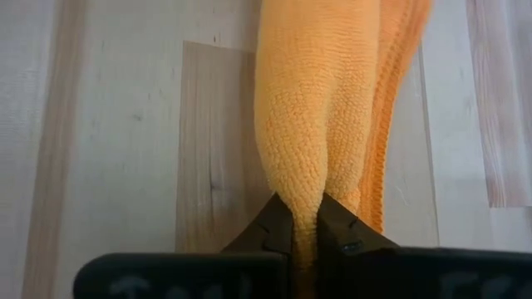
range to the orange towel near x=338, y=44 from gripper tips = 6.1 centimeters
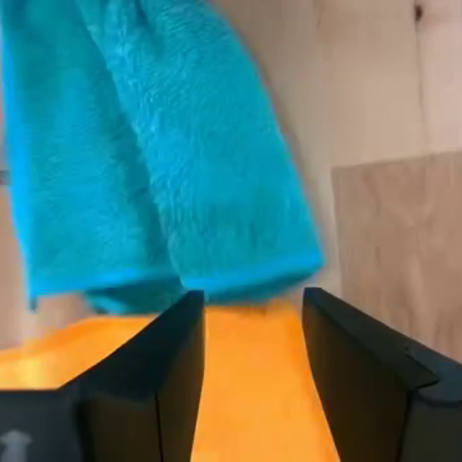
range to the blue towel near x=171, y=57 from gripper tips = 10.4 centimeters
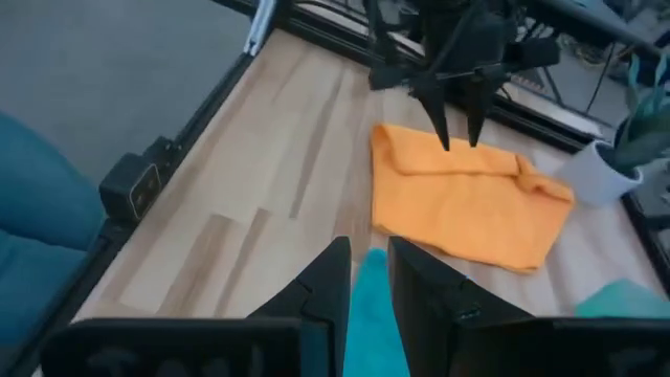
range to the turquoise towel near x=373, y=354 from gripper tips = 24.7 centimeters
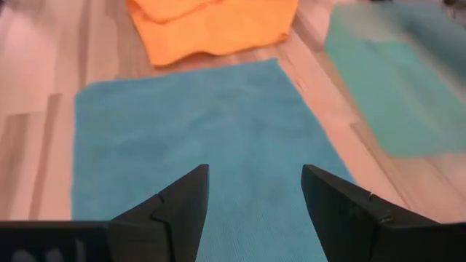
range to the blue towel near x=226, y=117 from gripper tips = 20.1 centimeters
